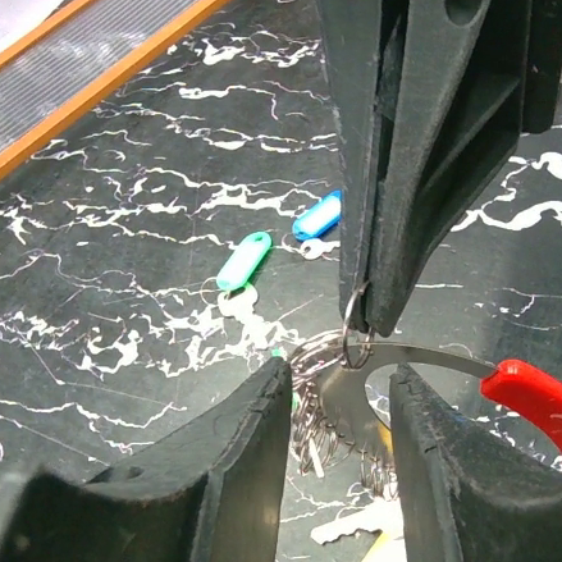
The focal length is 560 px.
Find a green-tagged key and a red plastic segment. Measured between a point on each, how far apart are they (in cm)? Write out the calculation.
Green-tagged key: at (254, 247), depth ~ 36.0 cm
Red plastic segment: at (521, 387), depth ~ 15.0 cm
Offset in the image plane ~ 12.3 cm
Depth offset = 36.0 - 15.0 = 21.0 cm
Straight-line distance = sqrt(offset in the image plane**2 + depth offset**2) = sqrt(12.3**2 + 21.0**2) = 24.3 cm
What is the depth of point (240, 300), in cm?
34.4
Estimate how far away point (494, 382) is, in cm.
15.3
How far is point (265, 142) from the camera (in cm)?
41.9
